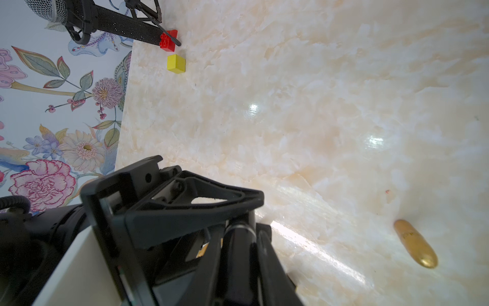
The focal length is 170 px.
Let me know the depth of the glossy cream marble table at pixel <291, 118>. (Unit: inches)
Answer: Somewhere near 10.9 in.
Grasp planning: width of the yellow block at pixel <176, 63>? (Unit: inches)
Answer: About 1.6 in across.
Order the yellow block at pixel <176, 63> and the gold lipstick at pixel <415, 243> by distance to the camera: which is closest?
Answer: the gold lipstick
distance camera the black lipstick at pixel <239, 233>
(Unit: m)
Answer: I'd say 0.089 m.
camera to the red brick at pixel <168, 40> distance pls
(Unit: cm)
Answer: 40.9 cm or so.
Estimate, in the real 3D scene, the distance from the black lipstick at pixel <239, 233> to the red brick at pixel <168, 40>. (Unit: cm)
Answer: roughly 45.7 cm
